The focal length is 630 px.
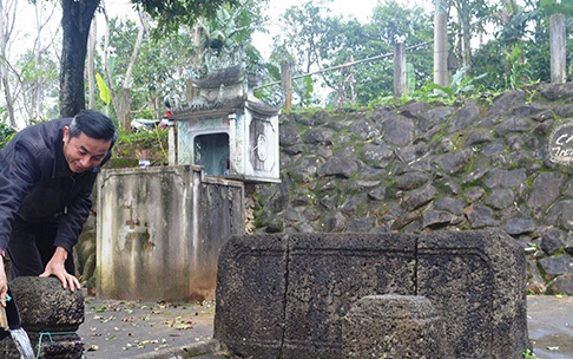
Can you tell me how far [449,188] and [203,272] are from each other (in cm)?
424

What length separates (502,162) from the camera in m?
9.92

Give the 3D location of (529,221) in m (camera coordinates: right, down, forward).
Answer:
(3.38, 0.59, 9.22)

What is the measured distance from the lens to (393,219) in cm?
1020

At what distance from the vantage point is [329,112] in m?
12.1

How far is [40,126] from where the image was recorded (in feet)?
11.2

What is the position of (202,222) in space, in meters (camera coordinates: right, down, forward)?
(-1.07, 0.55, 7.95)

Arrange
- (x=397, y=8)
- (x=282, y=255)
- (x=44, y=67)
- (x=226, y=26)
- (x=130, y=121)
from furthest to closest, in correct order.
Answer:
(x=397, y=8), (x=44, y=67), (x=226, y=26), (x=130, y=121), (x=282, y=255)

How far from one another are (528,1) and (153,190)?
9.74 metres

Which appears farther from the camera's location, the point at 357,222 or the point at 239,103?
the point at 357,222

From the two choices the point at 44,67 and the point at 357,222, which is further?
the point at 44,67

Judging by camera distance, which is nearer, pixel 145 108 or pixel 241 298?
pixel 241 298

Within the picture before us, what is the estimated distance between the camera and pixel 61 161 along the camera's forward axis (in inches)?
132

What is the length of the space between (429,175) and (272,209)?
9.00 ft

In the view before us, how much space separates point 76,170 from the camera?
11.0 feet

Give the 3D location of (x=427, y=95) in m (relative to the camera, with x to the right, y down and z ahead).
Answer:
(2.62, -1.58, 12.30)

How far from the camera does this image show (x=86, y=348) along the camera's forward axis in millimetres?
5118

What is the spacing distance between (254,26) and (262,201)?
12.9m

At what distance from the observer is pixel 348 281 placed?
398 centimetres

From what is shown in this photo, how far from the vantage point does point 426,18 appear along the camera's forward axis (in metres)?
27.3

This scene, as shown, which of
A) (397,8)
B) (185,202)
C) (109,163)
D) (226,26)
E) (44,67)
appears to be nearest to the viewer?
(185,202)

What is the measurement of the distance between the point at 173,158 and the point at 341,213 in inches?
124

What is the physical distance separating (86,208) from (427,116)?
8.38 meters
